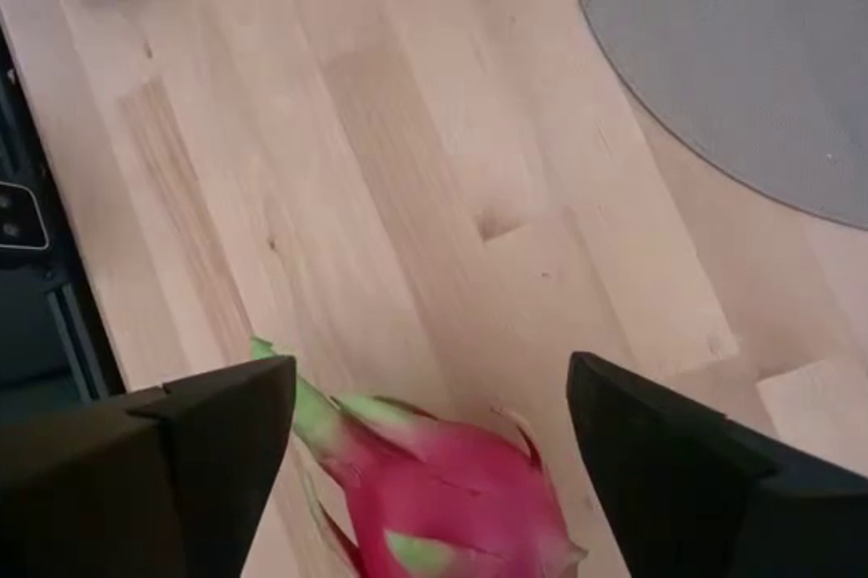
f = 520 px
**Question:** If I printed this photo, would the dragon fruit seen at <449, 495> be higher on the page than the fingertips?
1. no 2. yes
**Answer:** 1

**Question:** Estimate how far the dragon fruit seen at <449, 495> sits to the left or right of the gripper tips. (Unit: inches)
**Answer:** Right 0.5 inches

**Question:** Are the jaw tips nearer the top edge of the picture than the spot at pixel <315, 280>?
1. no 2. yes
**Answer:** 1

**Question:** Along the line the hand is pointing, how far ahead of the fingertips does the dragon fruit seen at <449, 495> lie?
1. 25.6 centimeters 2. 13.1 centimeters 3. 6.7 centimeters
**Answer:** 3

